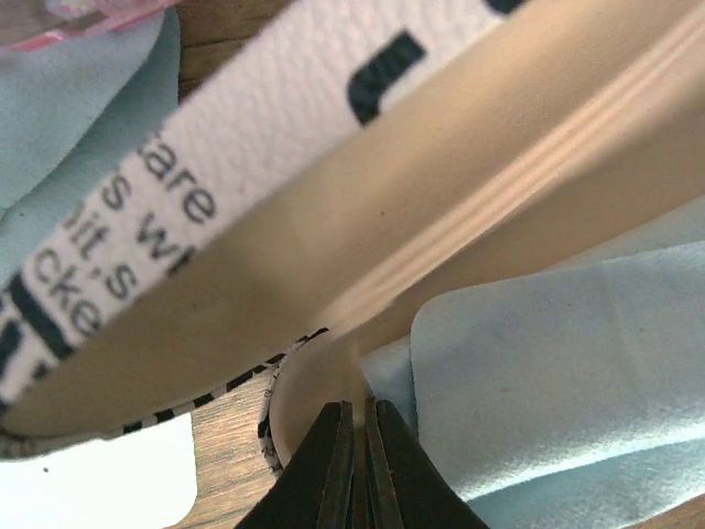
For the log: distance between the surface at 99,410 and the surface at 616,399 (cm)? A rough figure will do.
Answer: 11 centimetres.
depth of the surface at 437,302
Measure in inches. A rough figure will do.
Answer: 4 inches.
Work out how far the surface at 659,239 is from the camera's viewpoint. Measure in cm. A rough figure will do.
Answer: 10 centimetres.
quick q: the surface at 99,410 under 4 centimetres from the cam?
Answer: No.
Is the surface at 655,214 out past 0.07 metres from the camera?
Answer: Yes.
